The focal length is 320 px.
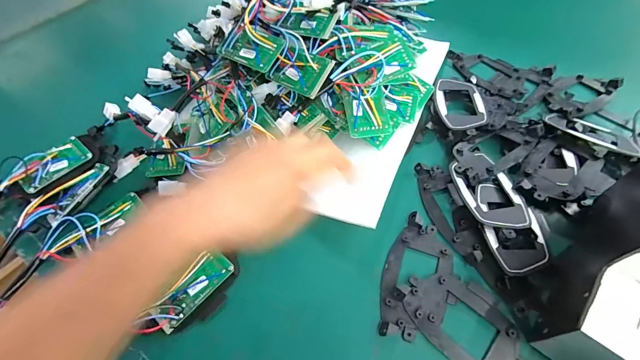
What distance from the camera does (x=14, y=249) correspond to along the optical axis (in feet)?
1.217

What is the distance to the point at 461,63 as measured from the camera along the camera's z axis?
19.49 inches

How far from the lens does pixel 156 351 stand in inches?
11.69

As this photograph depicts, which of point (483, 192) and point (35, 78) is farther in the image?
point (35, 78)

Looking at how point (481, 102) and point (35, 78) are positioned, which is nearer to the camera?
point (481, 102)

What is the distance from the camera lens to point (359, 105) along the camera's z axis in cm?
37.4

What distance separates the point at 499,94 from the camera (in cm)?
45.5

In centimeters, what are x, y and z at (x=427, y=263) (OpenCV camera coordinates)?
(11.0, 8.5, 33.0)

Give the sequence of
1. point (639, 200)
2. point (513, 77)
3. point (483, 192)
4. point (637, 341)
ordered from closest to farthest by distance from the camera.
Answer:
point (637, 341), point (639, 200), point (483, 192), point (513, 77)

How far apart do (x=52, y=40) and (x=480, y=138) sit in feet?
2.680

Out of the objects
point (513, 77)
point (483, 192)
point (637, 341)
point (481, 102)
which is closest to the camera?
point (637, 341)

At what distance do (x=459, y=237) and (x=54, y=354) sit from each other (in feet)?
1.116

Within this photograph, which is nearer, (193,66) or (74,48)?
(193,66)

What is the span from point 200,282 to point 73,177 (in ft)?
0.720

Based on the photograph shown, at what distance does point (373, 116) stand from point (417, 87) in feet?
0.315

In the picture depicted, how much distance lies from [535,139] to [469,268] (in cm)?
18.3

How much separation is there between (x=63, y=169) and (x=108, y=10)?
52.3 centimetres

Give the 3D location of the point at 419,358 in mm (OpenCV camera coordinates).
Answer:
(87, 156, 283)

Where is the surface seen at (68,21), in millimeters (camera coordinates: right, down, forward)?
(-520, -328, 671)

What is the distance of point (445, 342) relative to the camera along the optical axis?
28.8 cm

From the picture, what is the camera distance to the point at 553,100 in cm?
43.3

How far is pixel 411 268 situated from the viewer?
0.327 metres

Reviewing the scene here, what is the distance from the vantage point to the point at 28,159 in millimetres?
384
